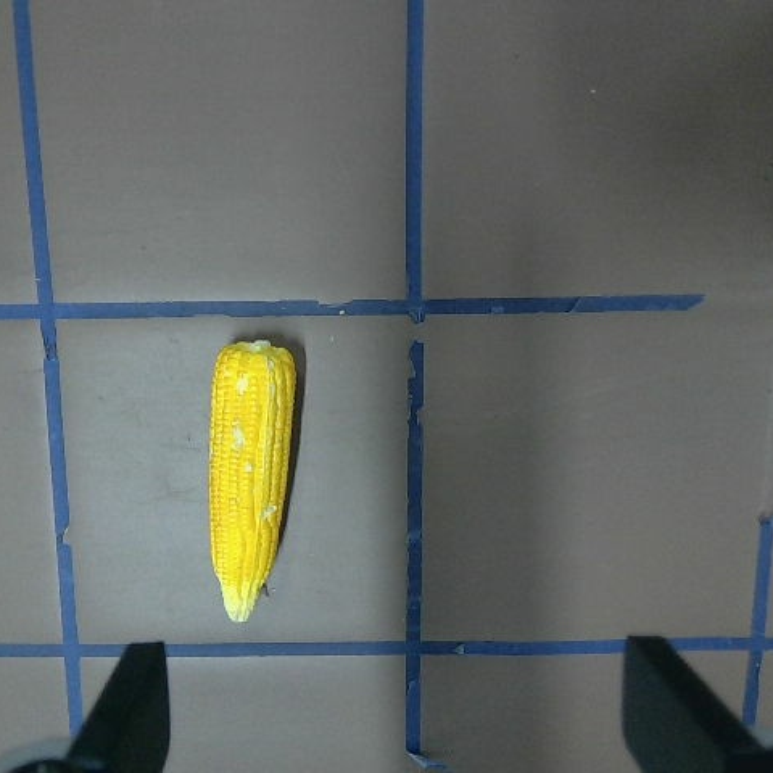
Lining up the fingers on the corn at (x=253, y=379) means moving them 6.0 centimeters to the left and 3.2 centimeters up.
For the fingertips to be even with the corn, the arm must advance 30.0 centimeters.
